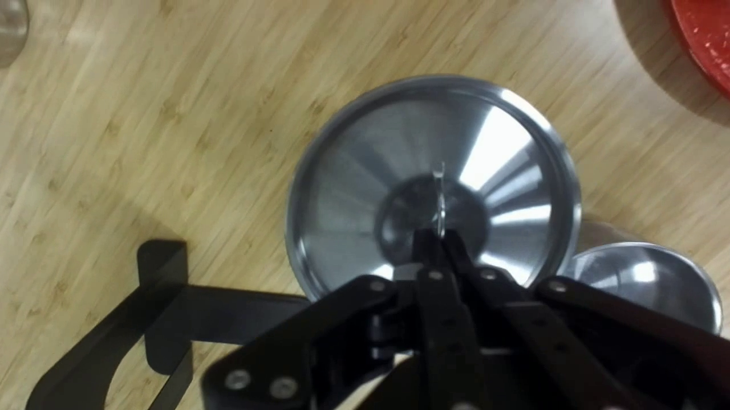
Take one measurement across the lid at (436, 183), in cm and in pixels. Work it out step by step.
True size ≈ 11.7 cm
Edges: (289, 194), (575, 173)
Apparent size = √((575 - 289)² + (194 - 173)²) = 287 px
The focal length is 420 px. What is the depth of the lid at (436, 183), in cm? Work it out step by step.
Depth = focal length × true size / apparent size = 420 × 11.7 / 287 = 17.1 cm
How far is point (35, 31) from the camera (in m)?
0.27
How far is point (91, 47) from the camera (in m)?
0.27
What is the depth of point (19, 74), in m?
0.28
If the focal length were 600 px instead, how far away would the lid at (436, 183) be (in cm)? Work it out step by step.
Depth = focal length × true size / apparent size = 600 × 11.7 / 287 = 24.5 cm
